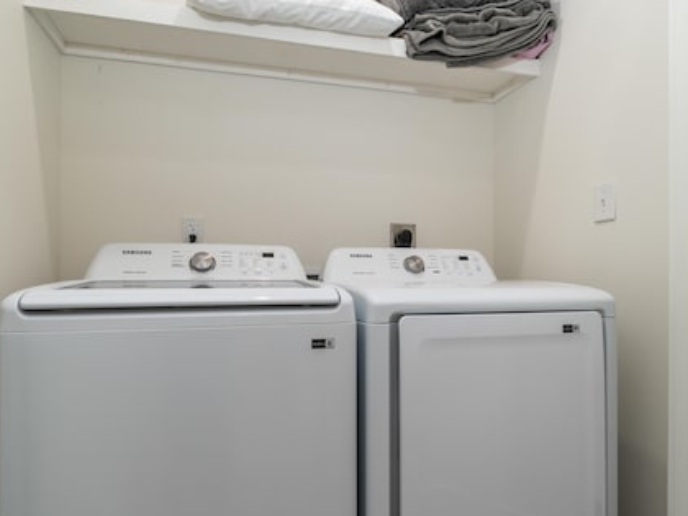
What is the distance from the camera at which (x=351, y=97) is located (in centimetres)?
186

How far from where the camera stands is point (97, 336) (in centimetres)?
82

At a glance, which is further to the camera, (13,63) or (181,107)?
(181,107)

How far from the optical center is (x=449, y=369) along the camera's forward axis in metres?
0.97

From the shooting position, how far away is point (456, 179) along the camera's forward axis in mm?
1965

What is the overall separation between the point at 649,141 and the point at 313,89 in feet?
3.90

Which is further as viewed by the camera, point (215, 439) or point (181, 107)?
point (181, 107)

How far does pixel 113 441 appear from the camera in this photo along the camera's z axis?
0.82m

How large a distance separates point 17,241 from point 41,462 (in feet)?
2.25

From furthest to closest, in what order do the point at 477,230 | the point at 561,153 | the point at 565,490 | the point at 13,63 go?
the point at 477,230 > the point at 561,153 > the point at 13,63 > the point at 565,490

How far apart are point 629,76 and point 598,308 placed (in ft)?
2.27

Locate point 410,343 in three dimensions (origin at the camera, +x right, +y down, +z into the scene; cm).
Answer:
(14, 19, 95)

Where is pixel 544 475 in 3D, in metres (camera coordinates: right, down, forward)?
(0.47, 0.51, 1.00)

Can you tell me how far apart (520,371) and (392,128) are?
47.9 inches

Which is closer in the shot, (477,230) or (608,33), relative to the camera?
(608,33)

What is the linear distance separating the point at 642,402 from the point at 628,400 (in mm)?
60

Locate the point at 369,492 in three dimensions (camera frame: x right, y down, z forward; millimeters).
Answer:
(55, 505, 923)

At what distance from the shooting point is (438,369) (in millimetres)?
960

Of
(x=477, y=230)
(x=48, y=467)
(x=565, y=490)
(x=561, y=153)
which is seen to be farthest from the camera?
(x=477, y=230)

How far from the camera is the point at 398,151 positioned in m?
1.90

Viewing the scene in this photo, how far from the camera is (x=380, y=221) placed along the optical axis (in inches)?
73.7

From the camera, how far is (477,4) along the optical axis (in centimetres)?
161

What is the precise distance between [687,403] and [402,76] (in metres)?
1.46
